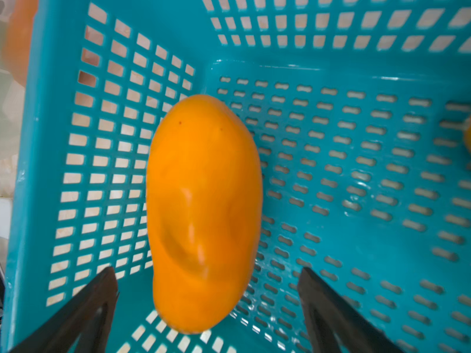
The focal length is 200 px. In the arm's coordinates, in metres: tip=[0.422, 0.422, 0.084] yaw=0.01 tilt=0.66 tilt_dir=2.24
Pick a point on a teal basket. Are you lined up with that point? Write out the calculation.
Teal basket: at (355, 83)
Going straight down, the gripper lands at: (213, 279)
Gap right in the image ≈ 0.069 m
Gap up in the image ≈ 0.099 m
Image right, in the arm's axes = (cos(yaw), sin(yaw)) = (cos(0.01), sin(0.01)) = (1.000, 0.010)
Image up, in the arm's axes = (-sin(yaw), cos(yaw)) = (-0.010, 1.000)
Move = gap right × image right + gap up × image up = 0.069 × (1.000, 0.010) + 0.099 × (-0.010, 1.000) = (0.068, 0.100) m
Goal = tip + move = (0.422, 0.422) + (0.068, 0.100) = (0.490, 0.522) m
Length of the move = √(0.068² + 0.100²) = 0.121 m
Lined up (within 0.02 m)? 0.121 ≥ 0.02, so no
